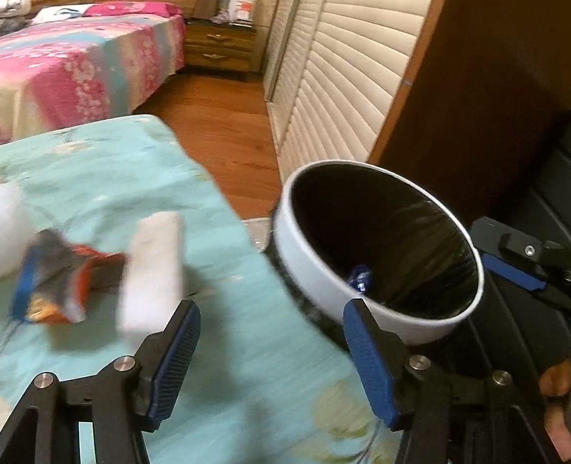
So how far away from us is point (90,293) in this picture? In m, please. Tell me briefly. Measured from the camera, point (90,293) is 0.163 meters away.
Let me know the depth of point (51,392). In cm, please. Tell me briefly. The camera is separated from point (51,392) by 5.8 centimeters.
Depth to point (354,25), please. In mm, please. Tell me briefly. Point (354,25) lies at roughly 613 millimeters from the camera.
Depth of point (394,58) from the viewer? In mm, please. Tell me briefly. In camera coordinates, point (394,58) has a depth of 445 millimeters.
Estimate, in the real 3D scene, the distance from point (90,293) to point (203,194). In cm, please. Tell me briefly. The actual distance between point (90,293) and point (203,194) is close to 12.6 centimeters.
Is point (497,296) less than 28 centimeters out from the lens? No
